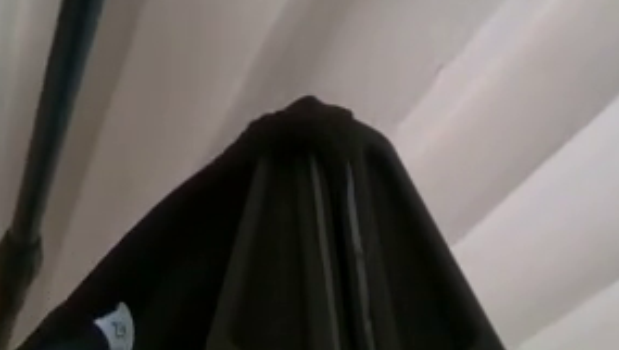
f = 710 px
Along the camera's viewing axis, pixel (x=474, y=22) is 52.6 centimetres out.
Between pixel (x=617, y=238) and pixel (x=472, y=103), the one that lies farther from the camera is pixel (x=617, y=238).
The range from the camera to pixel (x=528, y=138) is 61.3 centimetres.
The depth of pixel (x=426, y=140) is 62.5 centimetres.
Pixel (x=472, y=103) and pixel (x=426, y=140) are 5.7 centimetres apart.
